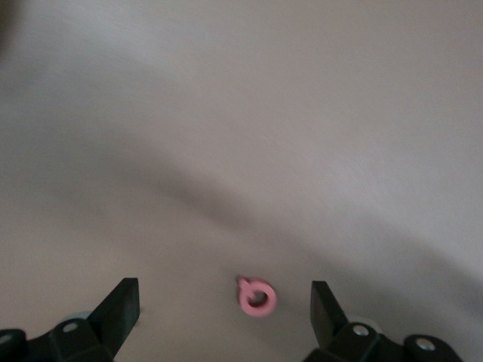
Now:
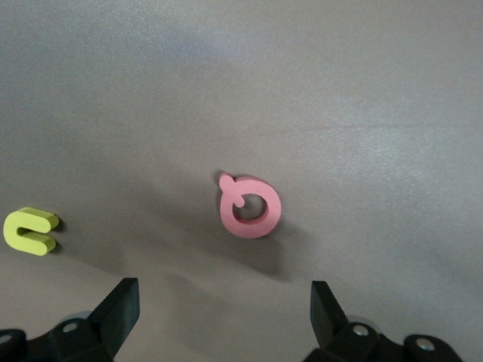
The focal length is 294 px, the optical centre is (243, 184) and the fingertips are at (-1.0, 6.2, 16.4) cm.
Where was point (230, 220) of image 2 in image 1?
[246, 306]
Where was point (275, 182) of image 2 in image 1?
[275, 281]
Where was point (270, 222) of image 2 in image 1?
[272, 306]
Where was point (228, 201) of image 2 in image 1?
[244, 295]
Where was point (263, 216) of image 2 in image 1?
[267, 303]
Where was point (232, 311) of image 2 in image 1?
out of view
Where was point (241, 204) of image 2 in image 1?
[252, 297]
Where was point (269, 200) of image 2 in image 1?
[269, 293]
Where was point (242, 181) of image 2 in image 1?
[253, 282]
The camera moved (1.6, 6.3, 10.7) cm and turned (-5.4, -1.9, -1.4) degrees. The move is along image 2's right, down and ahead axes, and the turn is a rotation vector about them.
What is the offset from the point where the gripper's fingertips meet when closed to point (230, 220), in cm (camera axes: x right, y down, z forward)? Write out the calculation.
In image 1: (246, 306)
Lens distortion: small
With the camera's turn undone = (246, 306) rotated by (5.4, 1.9, 1.4) degrees = (253, 275)
Disparity in y = 275 - 220 = 55 px
Pixels from centre = 275 - 184 = 91 px
Depth = (focal length × move down - pixels from centre × move ahead) / disparity = (294 × 6.3 - 91 × 10.7) / 55 = (1852.2 - 973.7) / 55 = 878.5 / 55 = 16.0 cm
Right of the camera = (x - centre x) × depth / focal length = (230 - 243) × 16.0 / 294 = -0.7 cm
Down from the camera = (y - centre y) × depth / focal length = (220 - 184) × 16.0 / 294 = 2.0 cm
From the fingertips = (right, down, depth) - fingertips = (-0.7, 2.0, 16.0) - (-1.0, 6.2, 16.4) = (0.3, -4.2, -0.4) cm
If I closed now, would that point be between the fingertips? no
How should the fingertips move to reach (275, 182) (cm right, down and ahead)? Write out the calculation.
In image 1: (275, 281)
Lens distortion: small
With the camera's turn undone = (275, 281) rotated by (5.4, 1.9, 1.4) degrees = (282, 252)
Disparity in y = 252 - 182 = 70 px
Pixels from centre = 252 - 184 = 68 px
Depth = (focal length × move down - pixels from centre × move ahead) / disparity = (294 × 6.3 - 68 × 10.7) / 70 = (1852.2 - 727.6) / 70 = 1124.6 / 70 = 16.1 cm
Right of the camera = (x - centre x) × depth / focal length = (275 - 243) × 16.1 / 294 = 1.8 cm
Down from the camera = (y - centre y) × depth / focal length = (182 - 184) × 16.1 / 294 = -0.1 cm
From the fingertips = (right, down, depth) - fingertips = (1.8, -0.1, 16.1) - (-1.0, 6.2, 16.4) = (2.8, -6.3, -0.3) cm
If I closed now, would that point be between the fingertips? no
